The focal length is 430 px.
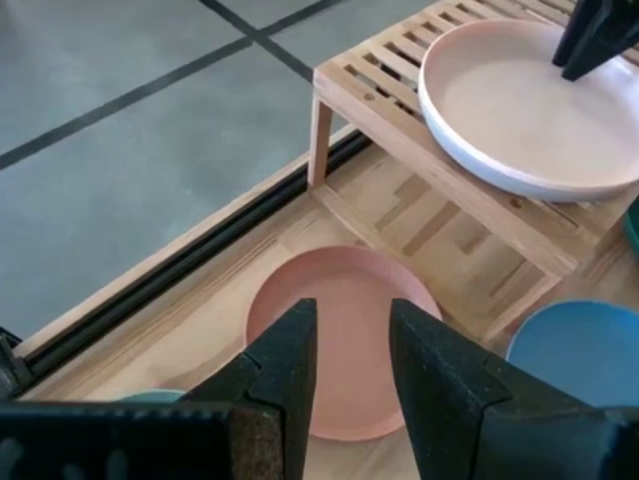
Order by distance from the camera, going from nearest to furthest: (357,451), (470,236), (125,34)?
(357,451) → (470,236) → (125,34)

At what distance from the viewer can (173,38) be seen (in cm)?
208.2

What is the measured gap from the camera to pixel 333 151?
52.7cm

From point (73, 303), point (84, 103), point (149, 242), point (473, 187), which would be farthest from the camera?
point (84, 103)

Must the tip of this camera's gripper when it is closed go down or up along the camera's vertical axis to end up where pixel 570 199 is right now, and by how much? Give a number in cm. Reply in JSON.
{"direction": "up", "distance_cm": 4.7}

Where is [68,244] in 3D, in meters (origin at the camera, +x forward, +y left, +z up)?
(1.432, 0.839, -0.016)

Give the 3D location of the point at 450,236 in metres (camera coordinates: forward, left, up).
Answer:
(0.489, -0.149, 0.004)

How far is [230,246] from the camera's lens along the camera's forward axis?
464 millimetres

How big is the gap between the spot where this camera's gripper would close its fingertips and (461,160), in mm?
225

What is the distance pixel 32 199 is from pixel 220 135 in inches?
28.13

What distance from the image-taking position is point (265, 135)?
1757 millimetres

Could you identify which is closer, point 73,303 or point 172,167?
point 73,303

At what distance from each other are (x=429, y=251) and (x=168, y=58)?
193.0cm

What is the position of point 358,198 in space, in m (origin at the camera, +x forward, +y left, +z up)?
(0.511, -0.046, 0.050)

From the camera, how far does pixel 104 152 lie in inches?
65.44

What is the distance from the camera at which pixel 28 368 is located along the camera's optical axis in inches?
14.45

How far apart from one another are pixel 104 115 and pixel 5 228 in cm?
60.0

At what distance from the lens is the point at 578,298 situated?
455 mm

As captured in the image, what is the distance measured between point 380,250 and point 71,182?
4.912 feet

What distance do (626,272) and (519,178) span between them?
30.4 cm

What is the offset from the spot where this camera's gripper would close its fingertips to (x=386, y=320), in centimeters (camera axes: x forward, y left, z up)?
(31.9, -5.7, -6.0)

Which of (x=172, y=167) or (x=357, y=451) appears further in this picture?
(x=172, y=167)

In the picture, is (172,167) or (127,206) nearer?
(127,206)

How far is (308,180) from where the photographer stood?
0.50 meters

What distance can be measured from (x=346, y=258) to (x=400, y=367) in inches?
14.09

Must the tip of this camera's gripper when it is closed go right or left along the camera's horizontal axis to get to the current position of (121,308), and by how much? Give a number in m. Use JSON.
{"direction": "left", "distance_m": 0.197}

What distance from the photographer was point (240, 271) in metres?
0.45
